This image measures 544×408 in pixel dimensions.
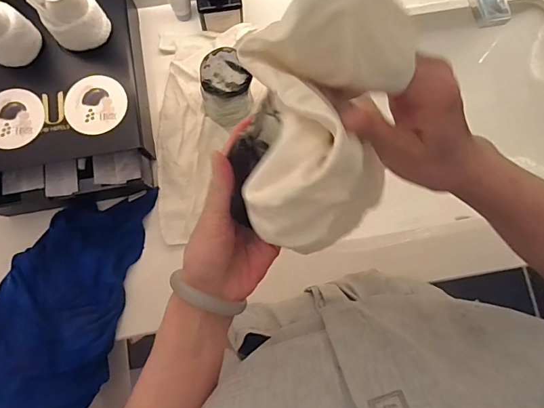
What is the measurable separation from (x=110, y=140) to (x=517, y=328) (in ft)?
1.676

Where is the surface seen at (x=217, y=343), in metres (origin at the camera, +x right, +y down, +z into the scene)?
(-0.046, 0.111, 0.337)

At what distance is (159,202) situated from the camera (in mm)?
571

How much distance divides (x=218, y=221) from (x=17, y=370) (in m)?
0.424

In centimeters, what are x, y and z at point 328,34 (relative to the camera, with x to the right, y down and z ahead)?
(2.9, -9.0, 19.9)

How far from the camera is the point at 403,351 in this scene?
269 mm

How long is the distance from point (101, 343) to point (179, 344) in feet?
0.902

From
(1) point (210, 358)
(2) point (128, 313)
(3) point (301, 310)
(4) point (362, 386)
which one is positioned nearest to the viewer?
(4) point (362, 386)

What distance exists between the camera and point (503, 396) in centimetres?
23.8

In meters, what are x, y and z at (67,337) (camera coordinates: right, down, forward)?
(-0.272, 0.171, 0.532)

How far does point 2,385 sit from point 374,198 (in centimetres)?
52.3

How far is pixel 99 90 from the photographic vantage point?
51.6cm

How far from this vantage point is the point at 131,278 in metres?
0.564

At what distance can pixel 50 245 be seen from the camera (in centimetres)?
54.5

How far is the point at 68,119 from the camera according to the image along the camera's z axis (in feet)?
1.673

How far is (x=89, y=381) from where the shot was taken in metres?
0.531

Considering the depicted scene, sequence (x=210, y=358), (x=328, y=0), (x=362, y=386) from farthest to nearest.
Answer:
(x=210, y=358) > (x=362, y=386) > (x=328, y=0)

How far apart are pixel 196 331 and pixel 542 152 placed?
2.071 ft

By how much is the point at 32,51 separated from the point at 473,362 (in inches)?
23.02

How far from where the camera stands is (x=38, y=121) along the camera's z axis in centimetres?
50.7

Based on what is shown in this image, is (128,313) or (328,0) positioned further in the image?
(128,313)

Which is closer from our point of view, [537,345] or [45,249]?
[537,345]
